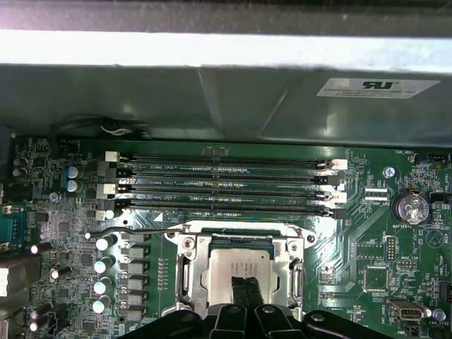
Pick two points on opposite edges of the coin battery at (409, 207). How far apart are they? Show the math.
Physical size ≈ 2.1 cm
Opposite edges: (409, 193), (409, 224)
Apparent size = 224 − 193 = 31 px
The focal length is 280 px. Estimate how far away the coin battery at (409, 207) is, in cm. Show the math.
Depth = focal length × physical size ÷ apparent size = 280 × 2.1 ÷ 31 = 19.0 cm
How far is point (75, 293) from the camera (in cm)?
19.0
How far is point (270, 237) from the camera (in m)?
0.184
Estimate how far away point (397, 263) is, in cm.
18.7
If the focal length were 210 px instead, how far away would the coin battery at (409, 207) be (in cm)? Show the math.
Depth = focal length × physical size ÷ apparent size = 210 × 2.1 ÷ 31 = 14.2 cm
